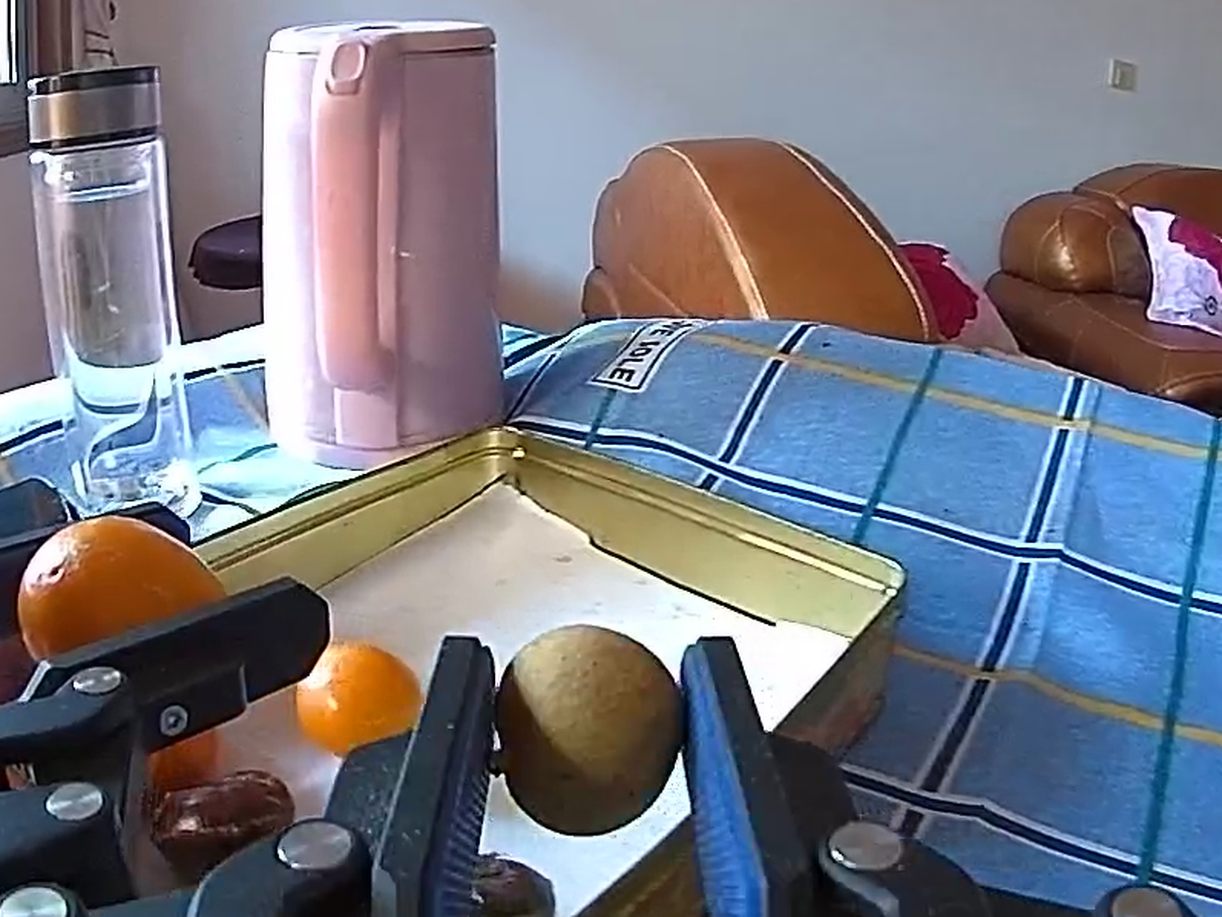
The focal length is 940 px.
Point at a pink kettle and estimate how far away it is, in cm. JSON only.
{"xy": [376, 117], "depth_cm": 37.5}
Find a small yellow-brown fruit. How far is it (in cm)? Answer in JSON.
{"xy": [588, 698], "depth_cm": 10.8}
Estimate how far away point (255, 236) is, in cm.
203.8
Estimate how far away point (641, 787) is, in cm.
10.8
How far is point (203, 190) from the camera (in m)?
2.44
